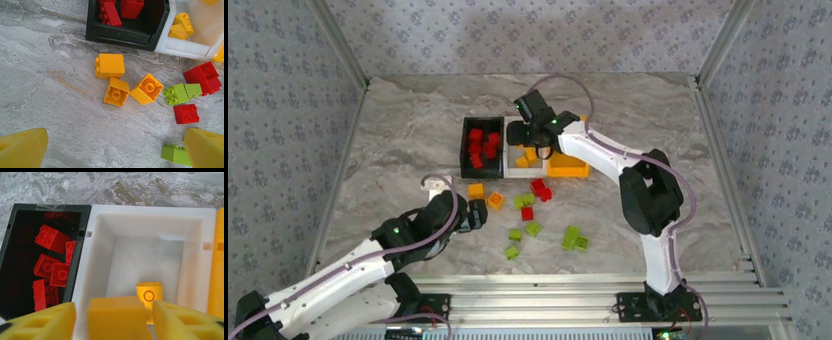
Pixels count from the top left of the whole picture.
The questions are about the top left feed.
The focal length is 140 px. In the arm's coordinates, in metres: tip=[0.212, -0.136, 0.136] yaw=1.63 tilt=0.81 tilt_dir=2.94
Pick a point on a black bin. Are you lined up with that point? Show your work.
Black bin: pixel (121, 35)
Going straight down, the gripper lands at: (93, 133)
Offset right in the image ≈ 0.032 m
Offset up in the image ≈ 0.149 m
Image right, in the arm's axes = (cos(yaw), sin(yaw)) = (cos(1.63), sin(1.63)) = (-0.059, 0.998)
Image up, in the arm's axes = (-sin(yaw), cos(yaw)) = (-0.998, -0.059)
Move = offset right × image right + offset up × image up = 0.032 × (-0.059, 0.998) + 0.149 × (-0.998, -0.059) = (-0.151, 0.023) m
Goal = tip + move = (0.212, -0.136) + (-0.151, 0.023) = (0.061, -0.113) m
Length of the move = √((-0.151)² + 0.023²) = 0.153 m
Lined up (within 0.02 m)? 0.153 ≥ 0.02, so no
